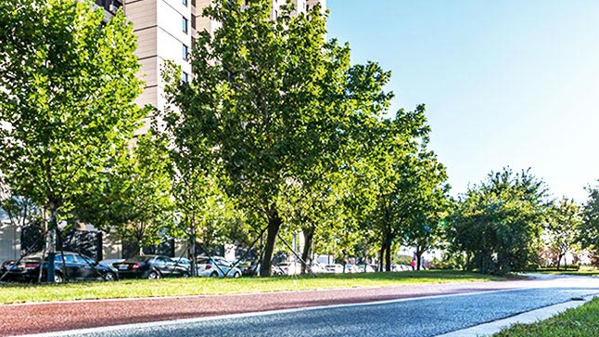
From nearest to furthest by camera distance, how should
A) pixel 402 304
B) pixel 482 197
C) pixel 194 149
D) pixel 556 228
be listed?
1. pixel 402 304
2. pixel 194 149
3. pixel 482 197
4. pixel 556 228

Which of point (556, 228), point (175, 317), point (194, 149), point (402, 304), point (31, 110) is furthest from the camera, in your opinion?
point (556, 228)

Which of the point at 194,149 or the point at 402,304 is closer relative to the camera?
the point at 402,304

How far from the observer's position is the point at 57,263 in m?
23.5

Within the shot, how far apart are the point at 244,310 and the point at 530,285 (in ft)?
47.6

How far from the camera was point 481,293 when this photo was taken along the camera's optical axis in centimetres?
1357

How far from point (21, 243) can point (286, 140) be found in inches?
693

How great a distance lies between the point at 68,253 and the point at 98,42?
10671 mm

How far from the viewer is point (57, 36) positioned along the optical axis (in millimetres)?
19122

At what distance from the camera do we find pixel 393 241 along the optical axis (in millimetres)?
37512

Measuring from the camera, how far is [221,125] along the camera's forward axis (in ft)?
73.8

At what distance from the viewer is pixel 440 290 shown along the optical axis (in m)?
15.1

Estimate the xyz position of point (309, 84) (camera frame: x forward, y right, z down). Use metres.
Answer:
(22.49, 0.52, -3.48)

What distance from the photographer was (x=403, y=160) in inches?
1241

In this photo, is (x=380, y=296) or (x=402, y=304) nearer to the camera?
(x=402, y=304)

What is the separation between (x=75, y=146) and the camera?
726 inches

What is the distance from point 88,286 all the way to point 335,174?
13.1 metres

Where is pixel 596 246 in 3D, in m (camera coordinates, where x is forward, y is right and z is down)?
(52.07, 31.10, 8.18)

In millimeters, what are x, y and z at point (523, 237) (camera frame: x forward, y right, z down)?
(30621, 13657, 4206)

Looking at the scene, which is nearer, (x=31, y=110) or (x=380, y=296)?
(x=380, y=296)

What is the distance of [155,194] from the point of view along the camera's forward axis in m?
27.4

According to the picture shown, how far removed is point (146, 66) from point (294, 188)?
20471 millimetres

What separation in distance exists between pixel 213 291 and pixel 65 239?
75.6 feet
